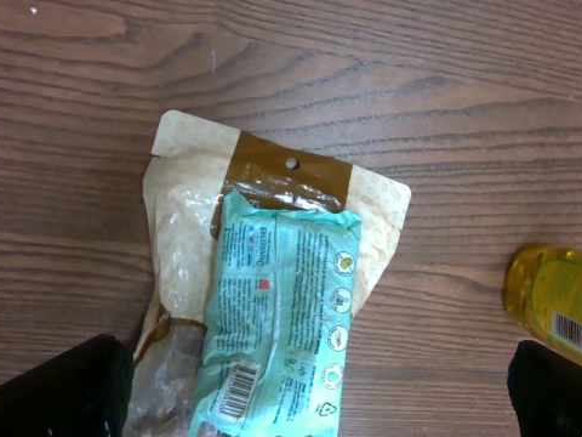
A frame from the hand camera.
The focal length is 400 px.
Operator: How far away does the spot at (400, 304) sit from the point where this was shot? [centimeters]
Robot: The spot at (400, 304) sits about 25.7 centimeters away.
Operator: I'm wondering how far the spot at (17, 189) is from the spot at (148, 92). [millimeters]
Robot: About 89 millimeters, straight-line.
